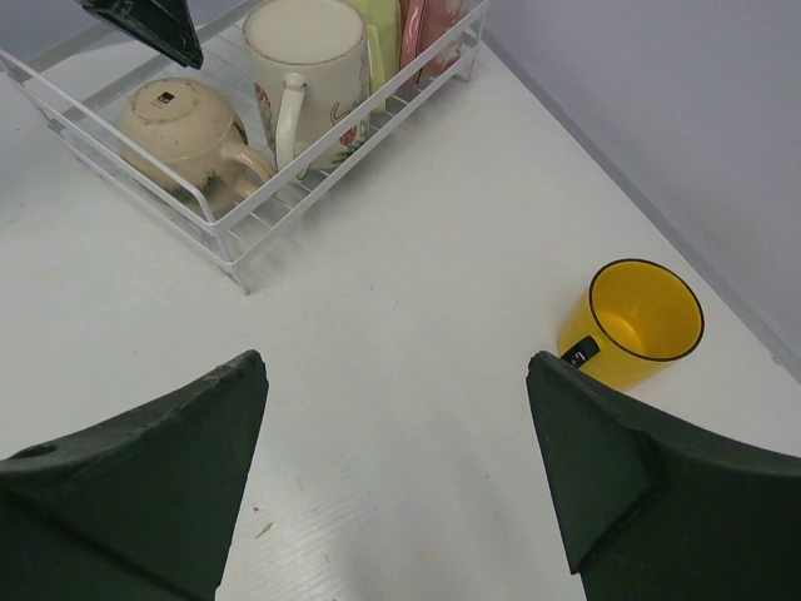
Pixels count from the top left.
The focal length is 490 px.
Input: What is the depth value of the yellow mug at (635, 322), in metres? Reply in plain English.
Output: Around 0.432 m.
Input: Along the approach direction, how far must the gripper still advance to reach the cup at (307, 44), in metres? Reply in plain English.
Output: 0.325 m along the approach axis.
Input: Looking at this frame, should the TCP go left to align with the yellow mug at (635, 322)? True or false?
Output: false
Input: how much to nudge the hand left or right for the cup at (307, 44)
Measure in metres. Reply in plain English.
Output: 0.075 m to the left.
